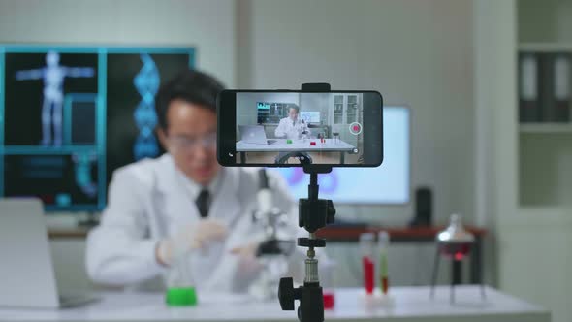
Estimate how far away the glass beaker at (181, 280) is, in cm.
197.0
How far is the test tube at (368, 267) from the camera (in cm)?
195.9
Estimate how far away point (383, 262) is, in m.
1.942
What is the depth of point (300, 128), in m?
0.825
